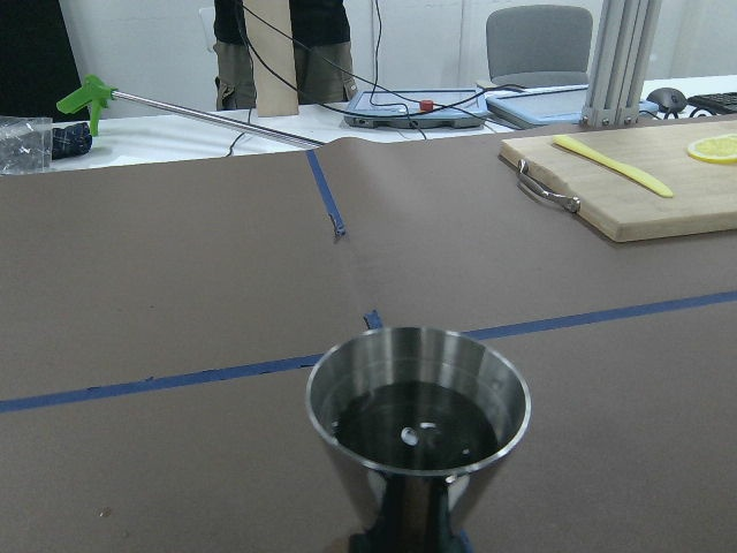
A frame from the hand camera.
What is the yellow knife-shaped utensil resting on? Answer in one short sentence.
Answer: It is resting on the cutting board.
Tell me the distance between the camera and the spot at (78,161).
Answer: Close to 38.2 in.
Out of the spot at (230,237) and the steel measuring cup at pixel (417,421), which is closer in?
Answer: The steel measuring cup at pixel (417,421) is the nearer one.
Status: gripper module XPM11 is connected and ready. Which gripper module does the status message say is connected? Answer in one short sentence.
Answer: The connected gripper module is XPM11.
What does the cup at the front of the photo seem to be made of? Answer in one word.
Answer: Metal
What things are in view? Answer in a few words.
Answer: Metal cup, cutting board, yellow utensil, lemon slice, blue tape, green-handled grabber, grey chair, computer mouse, keyboard, cables, person
